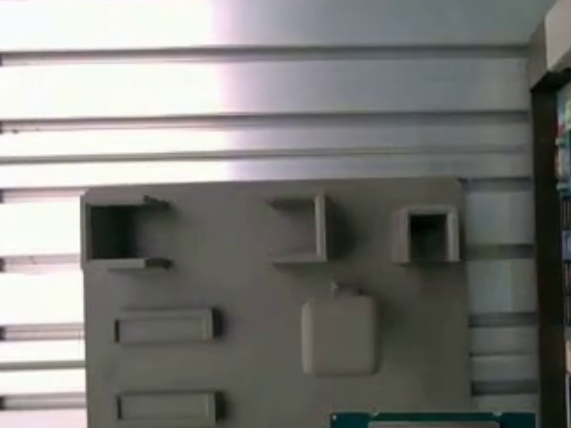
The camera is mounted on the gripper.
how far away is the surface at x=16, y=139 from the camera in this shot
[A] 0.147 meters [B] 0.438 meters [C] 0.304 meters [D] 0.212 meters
B

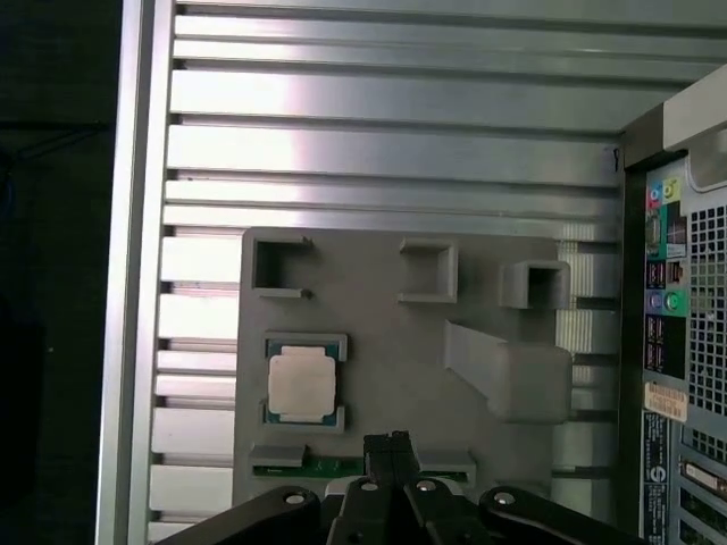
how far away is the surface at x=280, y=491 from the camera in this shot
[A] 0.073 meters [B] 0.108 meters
B

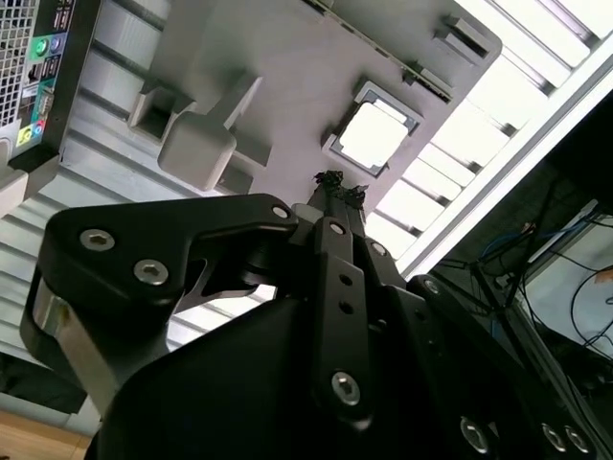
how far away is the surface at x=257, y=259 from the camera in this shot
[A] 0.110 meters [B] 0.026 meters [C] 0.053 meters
A

